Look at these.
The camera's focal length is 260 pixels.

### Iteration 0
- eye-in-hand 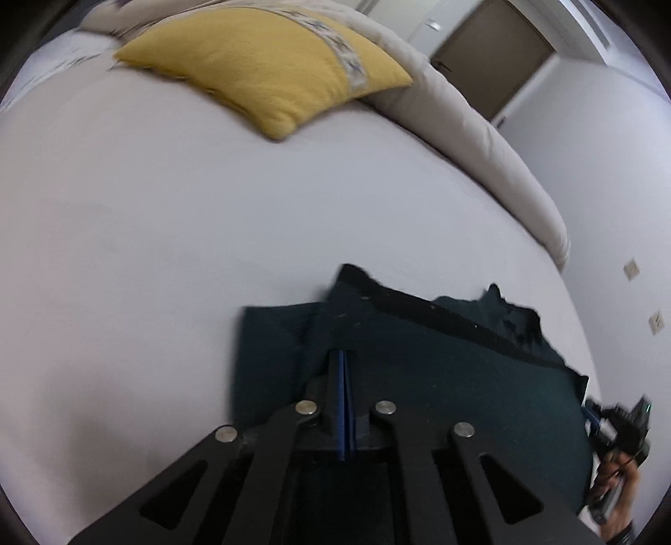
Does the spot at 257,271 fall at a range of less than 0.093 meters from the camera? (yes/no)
no
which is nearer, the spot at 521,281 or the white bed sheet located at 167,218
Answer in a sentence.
It's the white bed sheet located at 167,218.
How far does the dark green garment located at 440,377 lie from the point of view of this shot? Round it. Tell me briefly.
0.14 meters.

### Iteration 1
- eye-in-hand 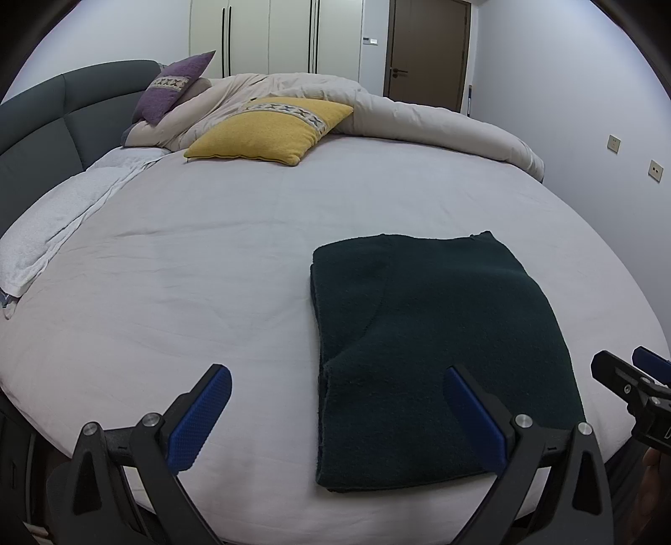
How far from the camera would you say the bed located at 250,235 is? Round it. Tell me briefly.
Close to 0.33 meters.
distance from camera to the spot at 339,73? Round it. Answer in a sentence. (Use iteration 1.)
It's roughly 1.78 meters from the lens.
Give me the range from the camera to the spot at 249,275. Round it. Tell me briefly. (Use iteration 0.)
Around 0.13 meters.
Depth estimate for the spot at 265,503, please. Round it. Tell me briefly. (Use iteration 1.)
Estimated at 0.12 meters.
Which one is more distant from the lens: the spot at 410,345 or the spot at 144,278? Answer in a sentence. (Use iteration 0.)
The more distant is the spot at 410,345.
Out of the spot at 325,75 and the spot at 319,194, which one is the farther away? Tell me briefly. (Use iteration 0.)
the spot at 325,75
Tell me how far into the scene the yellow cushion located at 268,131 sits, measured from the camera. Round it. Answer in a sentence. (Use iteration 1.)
That's 0.56 meters.
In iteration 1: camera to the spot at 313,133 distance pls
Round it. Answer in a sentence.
I'd say 0.61 meters.
